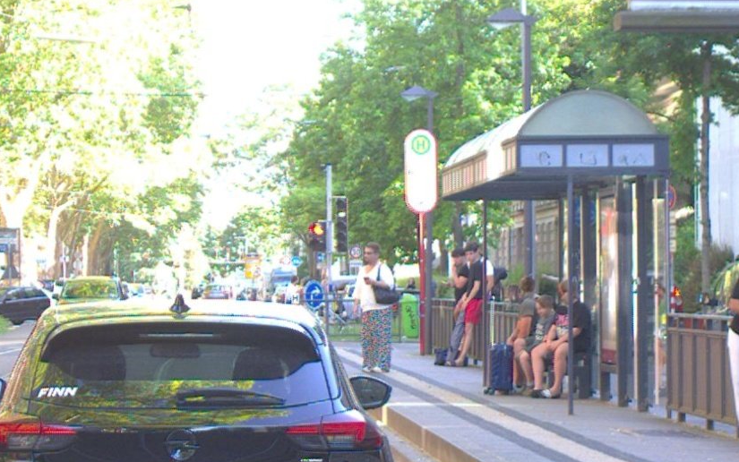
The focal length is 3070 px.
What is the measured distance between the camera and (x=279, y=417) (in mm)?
11210

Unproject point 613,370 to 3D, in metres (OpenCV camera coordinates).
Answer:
(2.56, 1.45, 32.36)

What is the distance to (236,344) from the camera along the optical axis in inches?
456

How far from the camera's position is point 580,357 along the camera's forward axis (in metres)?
32.1

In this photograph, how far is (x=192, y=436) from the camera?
11186 mm

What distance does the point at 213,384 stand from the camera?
11336 mm

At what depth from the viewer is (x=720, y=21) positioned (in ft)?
58.7

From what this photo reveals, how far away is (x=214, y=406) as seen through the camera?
11.2 metres

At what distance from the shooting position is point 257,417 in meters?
11.2

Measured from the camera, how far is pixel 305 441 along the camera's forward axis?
36.8 ft
